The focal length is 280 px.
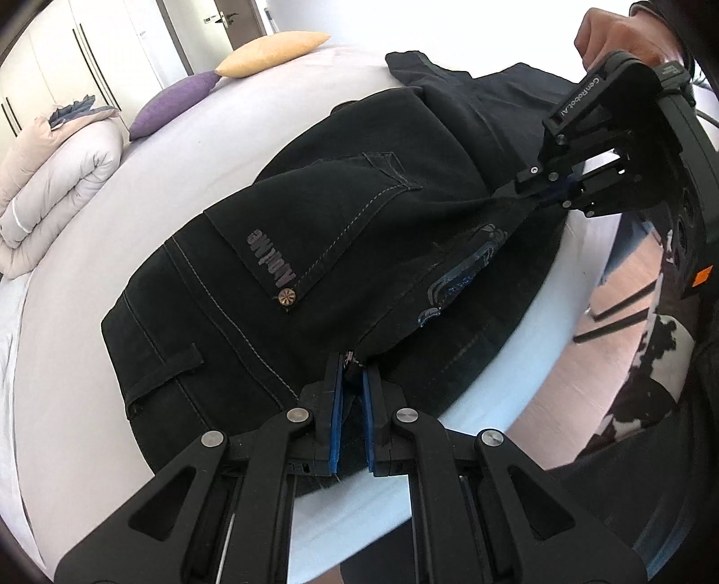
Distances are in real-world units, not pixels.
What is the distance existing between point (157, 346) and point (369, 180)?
178 mm

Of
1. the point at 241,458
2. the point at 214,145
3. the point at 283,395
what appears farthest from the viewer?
the point at 214,145

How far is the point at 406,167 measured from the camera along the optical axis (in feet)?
0.642

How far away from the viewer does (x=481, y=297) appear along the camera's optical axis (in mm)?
168

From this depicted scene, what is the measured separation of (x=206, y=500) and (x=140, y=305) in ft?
0.530

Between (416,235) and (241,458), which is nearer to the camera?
(241,458)

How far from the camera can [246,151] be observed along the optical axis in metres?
0.318

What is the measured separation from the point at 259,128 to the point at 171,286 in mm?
320

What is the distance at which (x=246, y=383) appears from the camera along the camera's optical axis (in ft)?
0.435

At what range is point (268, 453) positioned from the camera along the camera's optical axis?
0.197 ft

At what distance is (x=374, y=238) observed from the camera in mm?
165

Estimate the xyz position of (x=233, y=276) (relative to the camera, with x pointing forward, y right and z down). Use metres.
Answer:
(0.162, -0.075, -0.010)

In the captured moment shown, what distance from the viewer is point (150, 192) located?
344 mm

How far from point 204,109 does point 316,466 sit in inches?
34.89

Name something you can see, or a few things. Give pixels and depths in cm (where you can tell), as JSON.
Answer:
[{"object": "white bed", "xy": [148, 189], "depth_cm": 35.4}, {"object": "rolled duvet", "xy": [54, 179]}]

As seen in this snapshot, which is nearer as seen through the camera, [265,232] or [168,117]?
[265,232]

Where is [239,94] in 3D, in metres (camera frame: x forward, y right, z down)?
(0.566, -0.309, -0.538)

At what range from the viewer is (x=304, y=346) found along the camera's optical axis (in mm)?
143
